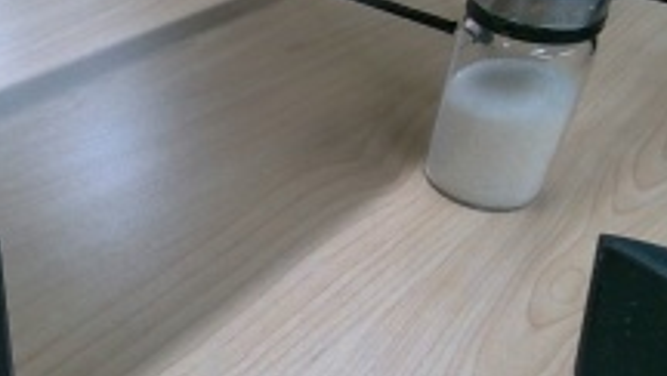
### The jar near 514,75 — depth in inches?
approx. 12.4 inches

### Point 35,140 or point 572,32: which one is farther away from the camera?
point 35,140

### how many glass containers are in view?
Just one

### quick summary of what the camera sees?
A clear glass container partly filled with something whitish, with a black band around its upper part, sits on a light wood-grain surface, with dark gripper parts at the frame edges.

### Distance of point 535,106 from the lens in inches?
approx. 12.6 inches

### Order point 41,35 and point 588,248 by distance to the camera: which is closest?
point 588,248

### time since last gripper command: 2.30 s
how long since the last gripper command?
The last gripper command was 2.30 s ago.

